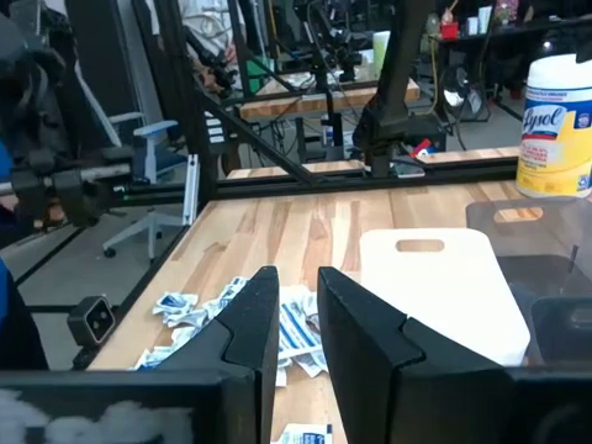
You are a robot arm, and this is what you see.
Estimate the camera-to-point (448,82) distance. 399 cm
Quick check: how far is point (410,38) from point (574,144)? 29 cm
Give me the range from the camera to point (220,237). 70 cm
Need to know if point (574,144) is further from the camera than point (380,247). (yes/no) yes
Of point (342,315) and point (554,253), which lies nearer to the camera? point (342,315)
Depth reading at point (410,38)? 61 cm
